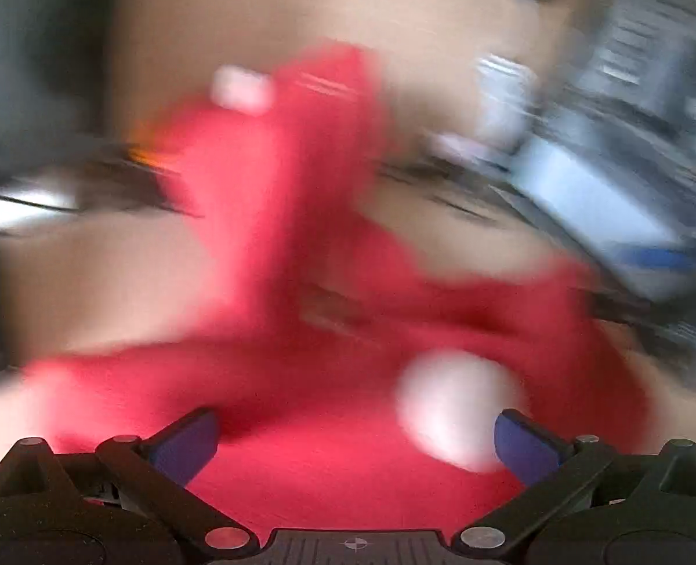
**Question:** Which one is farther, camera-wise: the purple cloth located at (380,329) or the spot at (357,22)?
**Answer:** Not in frame.

**Question:** how far the spot at (611,116) from the spot at (38,447)
Say it as you would aloud.
**Answer:** Fifty-six centimetres.

**Question:** Work out how far the red garment located at (294,284) is from the camera's viewpoint. Say it as you would aloud.
**Answer:** Twenty-six centimetres.

**Question:** Give me the depth of the spot at (8,296). Say it as you would aloud.
**Answer:** Twenty-five centimetres.

